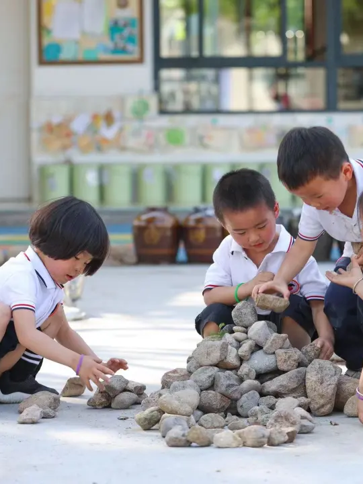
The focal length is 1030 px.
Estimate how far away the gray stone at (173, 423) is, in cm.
315.6
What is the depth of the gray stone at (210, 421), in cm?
324.4
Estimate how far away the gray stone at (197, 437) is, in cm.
306.2
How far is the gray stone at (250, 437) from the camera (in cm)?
305.1
